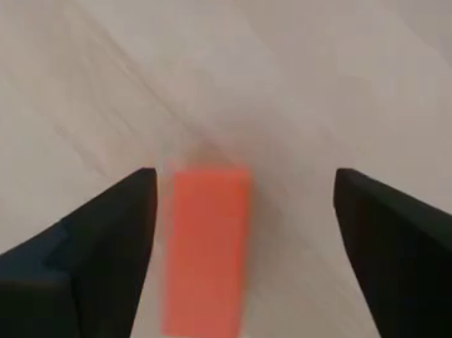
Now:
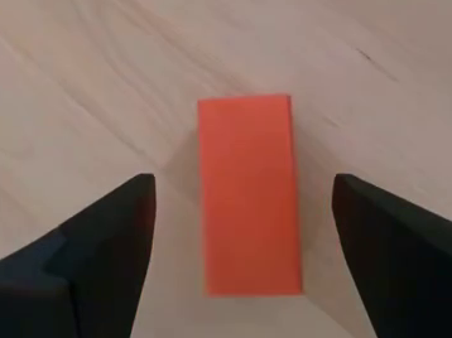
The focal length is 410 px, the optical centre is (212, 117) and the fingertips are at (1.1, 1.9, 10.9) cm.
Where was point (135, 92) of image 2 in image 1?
[114, 136]
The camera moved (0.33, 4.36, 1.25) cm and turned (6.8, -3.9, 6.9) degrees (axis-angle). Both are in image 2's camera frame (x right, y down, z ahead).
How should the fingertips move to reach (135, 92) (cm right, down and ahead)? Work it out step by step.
Same point in image 1: (114, 136)
Lens distortion: small
Without the rotation = (114, 136) rotated by (-6.8, 3.9, -6.9) degrees = (148, 195)
Shift in y = 195 - 92 = 103 px
Pixels from centre = 195 - 117 = 78 px
Depth = (focal length · move down - pixels from centre · move ahead) / shift = (410 · 4.36 - 78 · 1.25) / 103 = (1787.6 - 97.5) / 103 = 1690.1 / 103 = 16.4 cm
Right of the camera = (x - centre x) · depth / focal length = (135 - 212) · 16.4 / 410 = -3.1 cm
Down from the camera = (y - centre y) · depth / focal length = (92 - 117) · 16.4 / 410 = -1.0 cm
Offset = (right, down, depth) - fingertips = (-3.1, -1.0, 16.4) - (1.1, 1.9, 10.9) = (-4.2, -2.9, 5.5) cm
Would the fingertips close on that exact spot? no
